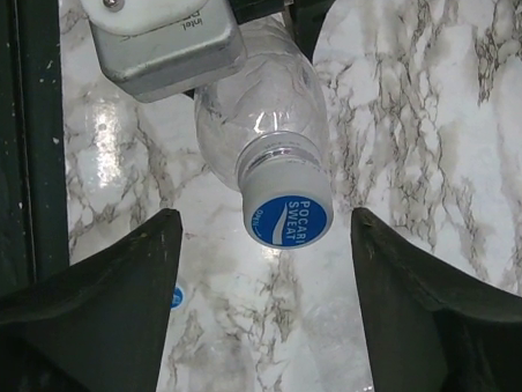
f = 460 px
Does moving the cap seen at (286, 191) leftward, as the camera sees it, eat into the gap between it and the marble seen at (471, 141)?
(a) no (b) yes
(a) no
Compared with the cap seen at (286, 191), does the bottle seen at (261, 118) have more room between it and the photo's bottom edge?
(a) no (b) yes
(b) yes
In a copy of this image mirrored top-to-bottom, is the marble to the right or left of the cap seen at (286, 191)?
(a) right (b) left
(a) right
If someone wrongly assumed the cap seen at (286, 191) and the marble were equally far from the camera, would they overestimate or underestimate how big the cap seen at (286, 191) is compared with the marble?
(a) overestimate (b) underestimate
(a) overestimate
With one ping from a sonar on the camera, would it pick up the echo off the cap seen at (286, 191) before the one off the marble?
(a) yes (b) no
(a) yes
